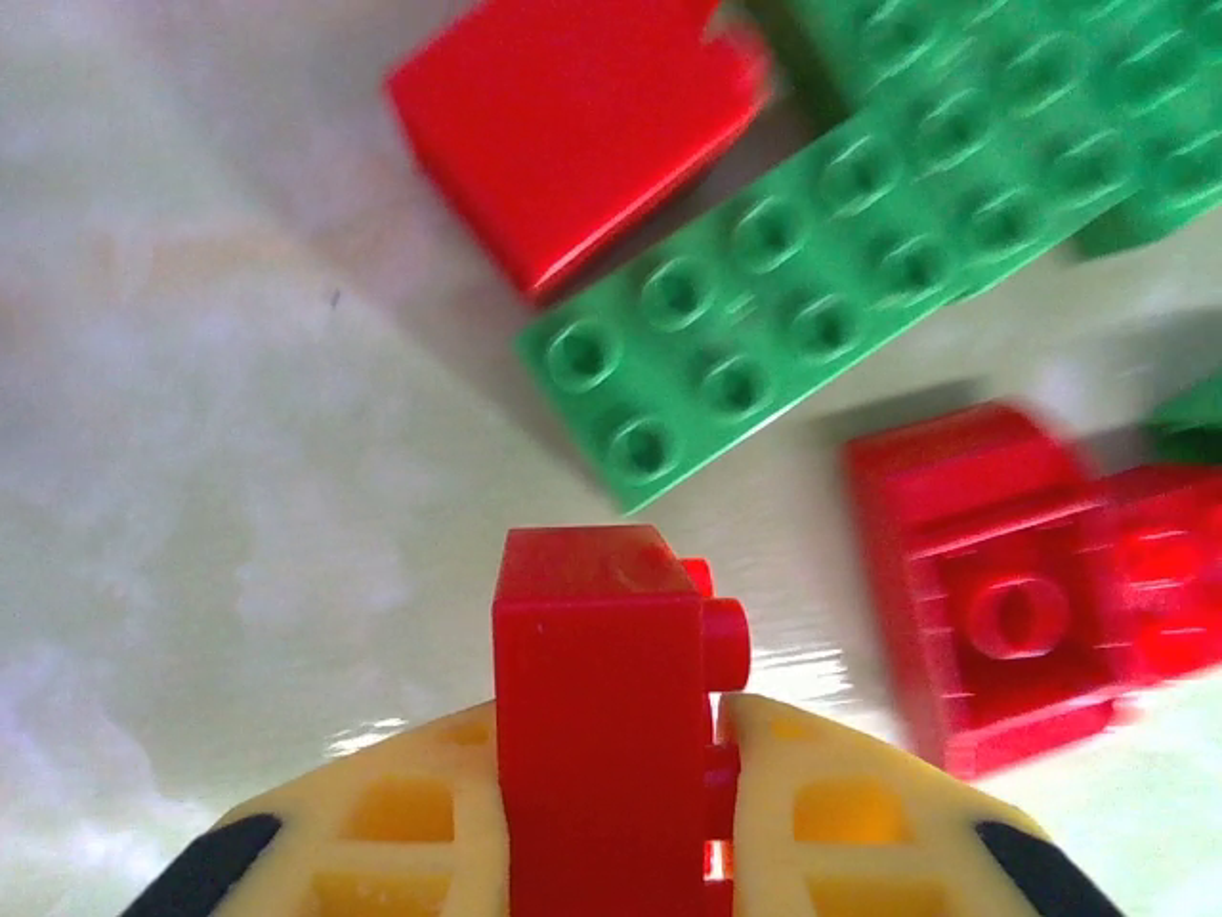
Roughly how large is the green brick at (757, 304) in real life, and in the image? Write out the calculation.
True span ≈ 6.2 cm
Opposite edges: (570, 425), (921, 199)
Span in the image = √((921 − 570)² + (425 − 199)²) = 417 px
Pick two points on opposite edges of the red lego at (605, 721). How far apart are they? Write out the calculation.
True span ≈ 1.9 cm
Opposite edges: (499, 721), (709, 721)
Span in the image = 709 − 499 = 210 px
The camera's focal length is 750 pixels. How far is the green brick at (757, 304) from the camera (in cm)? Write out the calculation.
Distance = focal length × true span ÷ span in the image = 750 × 6.2 ÷ 417 = 11.2 cm
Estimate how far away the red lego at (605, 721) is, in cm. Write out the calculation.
Distance = focal length × true span ÷ span in the image = 750 × 1.9 ÷ 210 = 6.8 cm
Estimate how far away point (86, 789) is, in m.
0.124
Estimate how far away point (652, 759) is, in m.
0.067
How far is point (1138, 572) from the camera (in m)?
0.121
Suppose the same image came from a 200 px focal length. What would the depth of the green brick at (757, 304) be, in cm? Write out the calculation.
Distance = focal length × true span ÷ span in the image = 200 × 6.2 ÷ 417 = 3.0 cm
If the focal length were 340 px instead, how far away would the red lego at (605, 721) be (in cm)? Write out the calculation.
Distance = focal length × true span ÷ span in the image = 340 × 1.9 ÷ 210 = 3.1 cm
